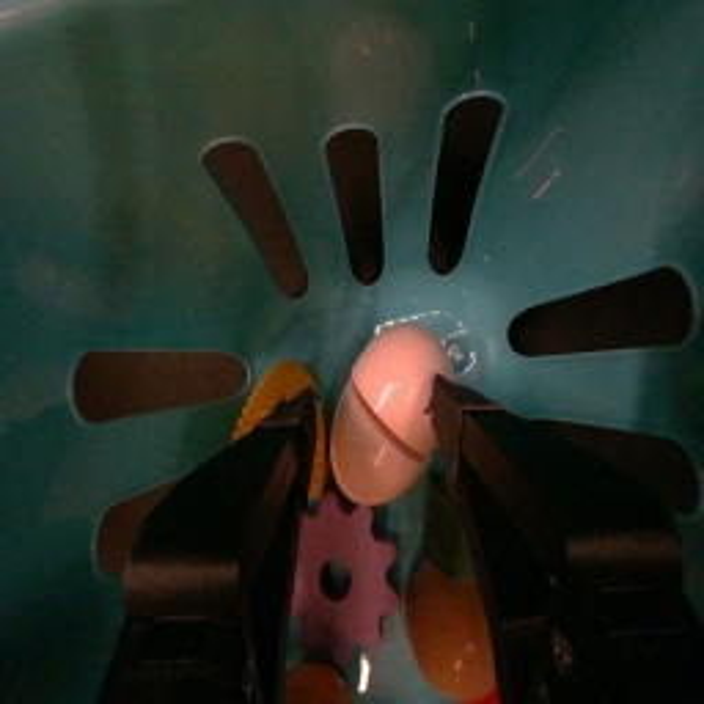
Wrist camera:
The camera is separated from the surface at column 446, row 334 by 7.4 in.
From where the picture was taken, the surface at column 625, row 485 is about 3.1 in away.
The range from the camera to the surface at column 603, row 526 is 2.8 in.
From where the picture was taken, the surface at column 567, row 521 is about 2.9 in away.
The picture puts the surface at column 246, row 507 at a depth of 3.2 in.
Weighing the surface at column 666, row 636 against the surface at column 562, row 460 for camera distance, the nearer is the surface at column 666, row 636.
